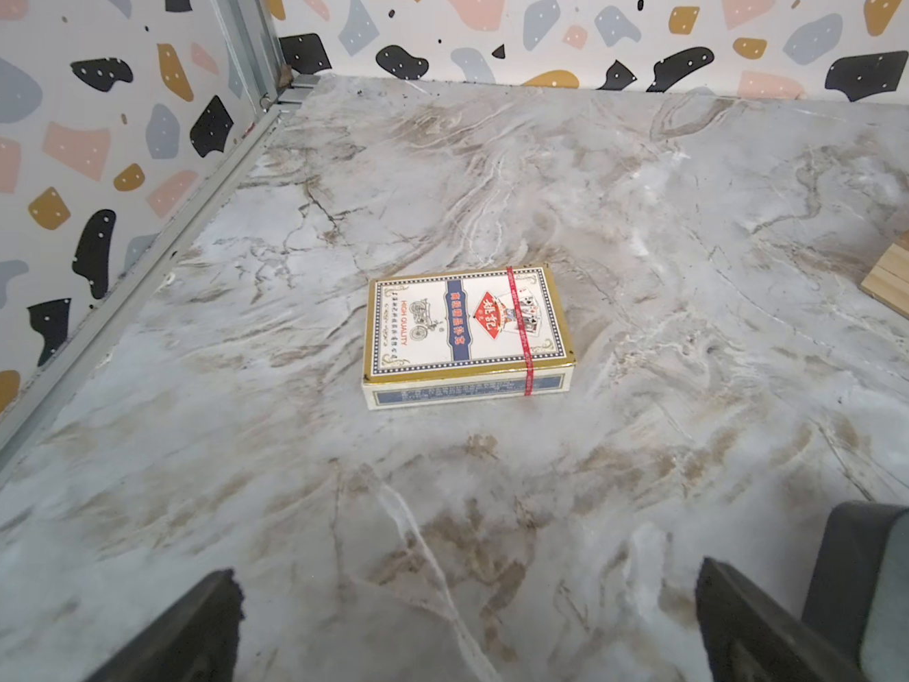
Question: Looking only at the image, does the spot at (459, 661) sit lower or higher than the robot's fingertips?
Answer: Lower

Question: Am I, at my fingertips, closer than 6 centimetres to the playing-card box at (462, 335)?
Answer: Nope

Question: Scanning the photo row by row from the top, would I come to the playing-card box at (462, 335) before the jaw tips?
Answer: Yep

